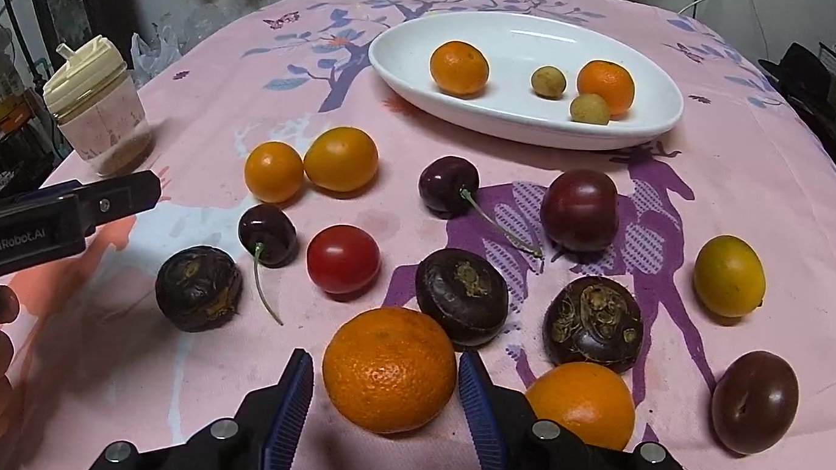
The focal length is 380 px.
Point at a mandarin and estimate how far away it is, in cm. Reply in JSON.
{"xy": [388, 368], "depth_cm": 10.6}
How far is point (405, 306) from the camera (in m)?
0.157
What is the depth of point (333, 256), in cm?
15.1
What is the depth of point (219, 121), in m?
0.283
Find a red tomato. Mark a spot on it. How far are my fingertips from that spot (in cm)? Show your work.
Where the fingertips would meet: at (390, 367), depth ≈ 12.9 cm
Red tomato: at (342, 260), depth ≈ 15.0 cm
Ahead = object depth - fingertip depth = 15.0 - 12.9 = 2.1 cm
Right of the fingertips ≈ -1.9 cm
Down from the fingertips ≈ -3.8 cm
Straight-line distance = √(ahead² + right² + down²) = √(2.1² + (-1.9)² + (-3.8)²) = 4.7 cm
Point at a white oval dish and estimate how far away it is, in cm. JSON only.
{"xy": [513, 32], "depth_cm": 31.9}
